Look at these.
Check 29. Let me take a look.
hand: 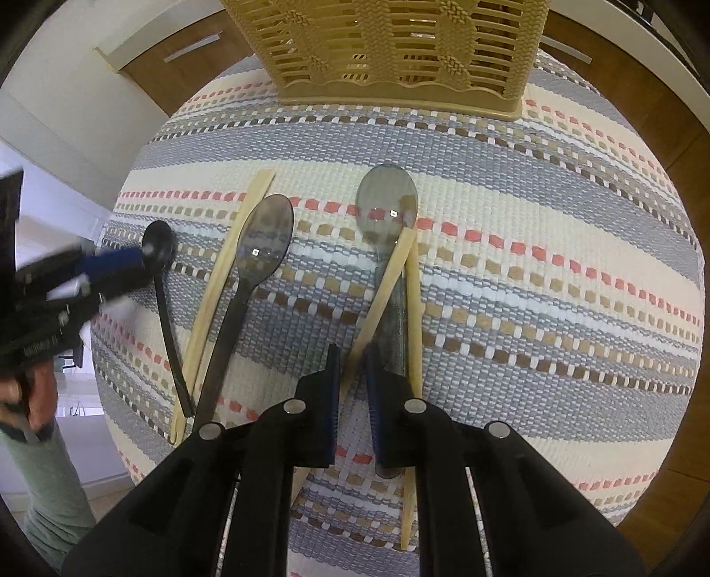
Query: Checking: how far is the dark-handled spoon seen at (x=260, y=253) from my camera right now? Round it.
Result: Roughly 14 cm.
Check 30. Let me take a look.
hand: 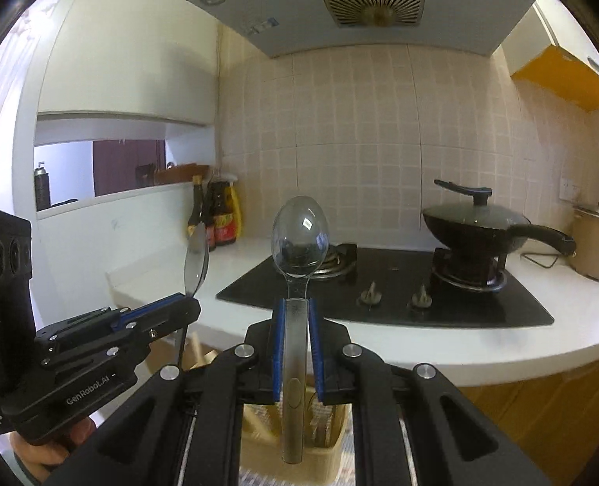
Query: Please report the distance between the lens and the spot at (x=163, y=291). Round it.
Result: Roughly 52 cm.
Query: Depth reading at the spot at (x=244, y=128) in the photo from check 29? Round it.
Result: Roughly 18 cm.
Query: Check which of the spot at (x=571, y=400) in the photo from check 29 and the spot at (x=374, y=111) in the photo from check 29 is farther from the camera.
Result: The spot at (x=374, y=111) in the photo from check 29.
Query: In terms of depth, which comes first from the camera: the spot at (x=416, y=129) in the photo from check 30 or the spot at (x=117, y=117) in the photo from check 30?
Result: The spot at (x=117, y=117) in the photo from check 30.
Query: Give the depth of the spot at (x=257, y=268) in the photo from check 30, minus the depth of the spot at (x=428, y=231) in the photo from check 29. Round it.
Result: 51 cm.
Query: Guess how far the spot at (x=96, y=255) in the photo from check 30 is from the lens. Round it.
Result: Roughly 48 cm.
